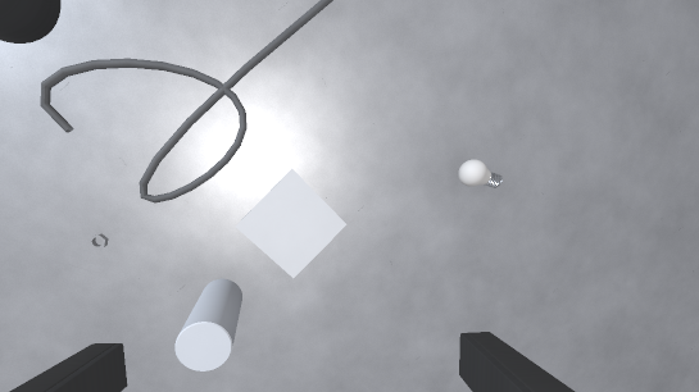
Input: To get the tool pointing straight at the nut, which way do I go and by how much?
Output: Just 158 mm left and 21 mm up.
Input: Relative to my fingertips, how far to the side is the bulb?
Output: 135 mm right to line up with the bulb.
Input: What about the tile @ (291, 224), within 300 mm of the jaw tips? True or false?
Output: true
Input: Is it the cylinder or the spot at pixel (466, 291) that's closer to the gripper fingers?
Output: The cylinder is the nearer one.
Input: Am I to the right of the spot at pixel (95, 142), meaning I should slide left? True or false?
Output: true
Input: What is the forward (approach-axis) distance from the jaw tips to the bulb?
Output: Around 165 mm forward.
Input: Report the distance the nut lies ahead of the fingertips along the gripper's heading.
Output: Roughly 141 mm ahead of the tips.
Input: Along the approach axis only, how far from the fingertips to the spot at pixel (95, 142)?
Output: Approximately 138 mm.
